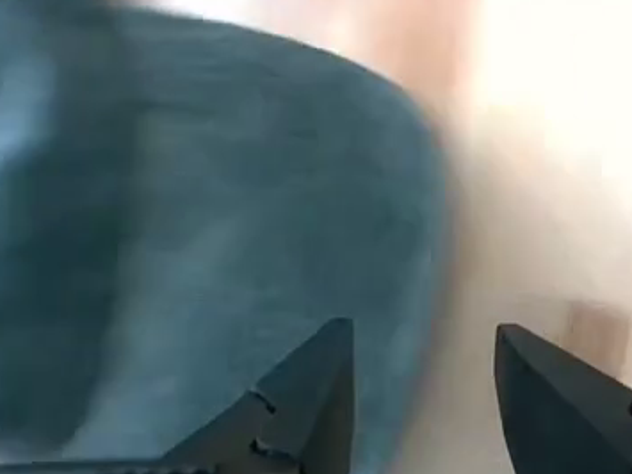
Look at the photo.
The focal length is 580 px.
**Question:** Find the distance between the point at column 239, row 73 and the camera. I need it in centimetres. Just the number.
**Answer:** 16.4

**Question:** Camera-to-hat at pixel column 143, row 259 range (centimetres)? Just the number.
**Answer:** 16.5

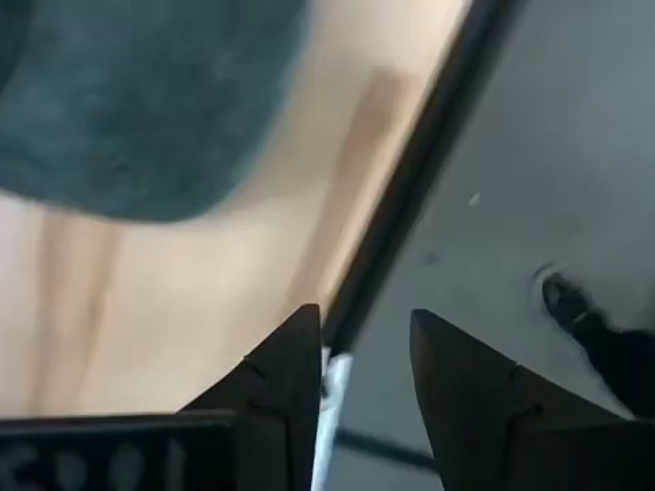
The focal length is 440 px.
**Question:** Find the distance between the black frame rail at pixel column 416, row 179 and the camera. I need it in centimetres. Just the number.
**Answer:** 20.4

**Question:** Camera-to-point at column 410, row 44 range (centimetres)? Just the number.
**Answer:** 18.3

